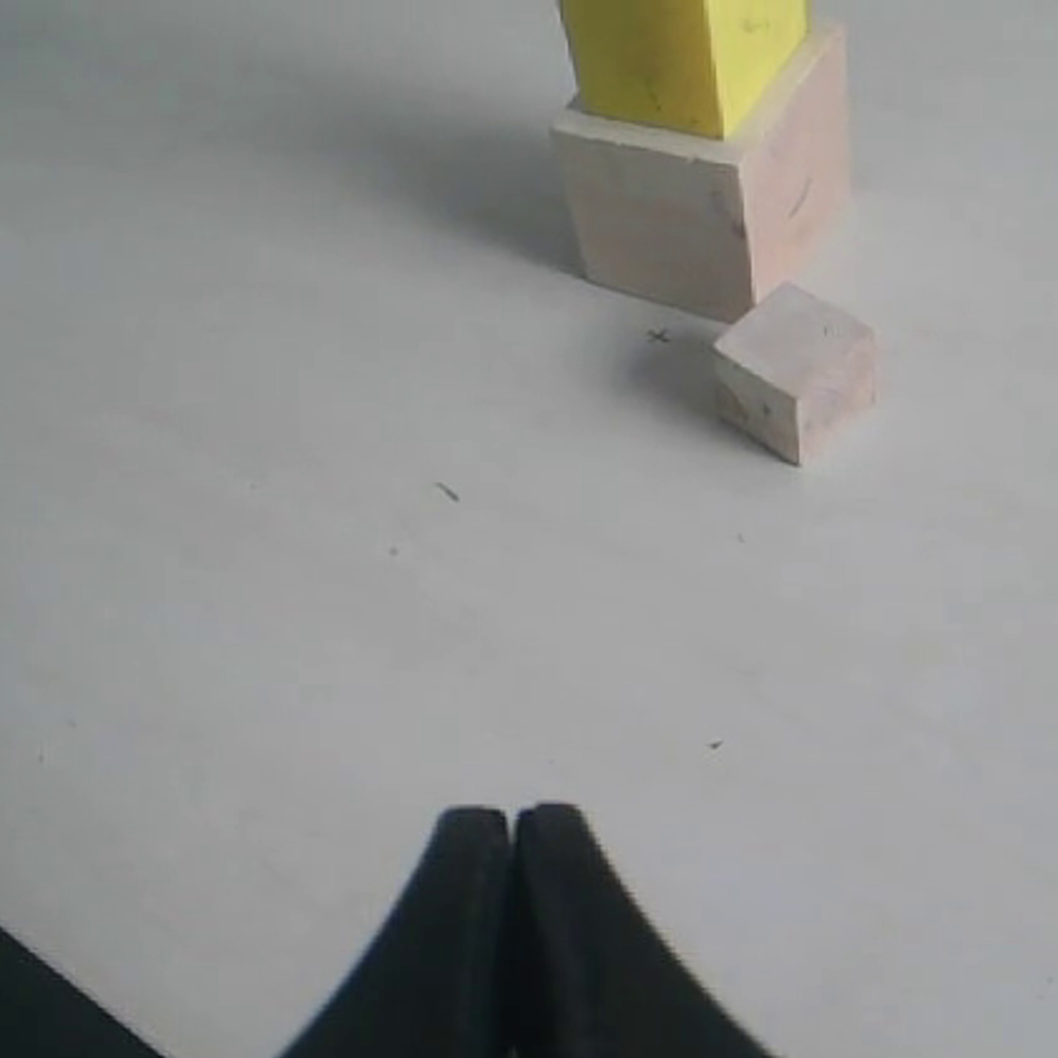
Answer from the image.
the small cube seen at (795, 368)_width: 2.2 inches
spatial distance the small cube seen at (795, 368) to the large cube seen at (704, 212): 2.9 inches
